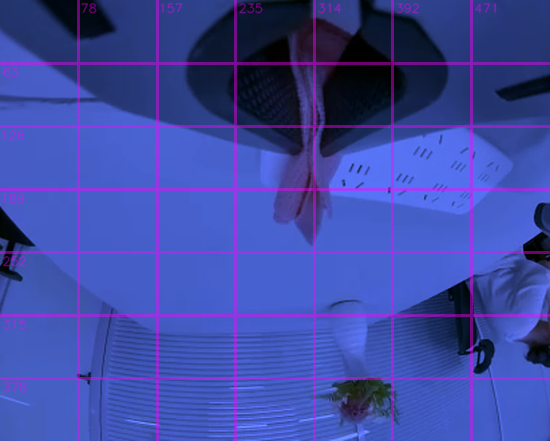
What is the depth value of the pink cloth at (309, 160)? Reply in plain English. 4.1in, roughly.
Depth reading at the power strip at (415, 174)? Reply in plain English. It's about 5.5in away.
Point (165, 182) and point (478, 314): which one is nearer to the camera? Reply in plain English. That would be point (165, 182).
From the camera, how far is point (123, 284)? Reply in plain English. It's 13.7in away.
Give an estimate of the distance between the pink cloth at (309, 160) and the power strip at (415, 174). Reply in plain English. Best guess: 4.0in.
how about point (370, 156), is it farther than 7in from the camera No
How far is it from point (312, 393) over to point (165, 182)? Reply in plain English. My estimate is 36.3in.
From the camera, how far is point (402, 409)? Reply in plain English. That's 23.5in.
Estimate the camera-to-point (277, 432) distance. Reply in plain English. About 21.5in.
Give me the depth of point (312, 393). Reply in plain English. It's about 25.7in away.
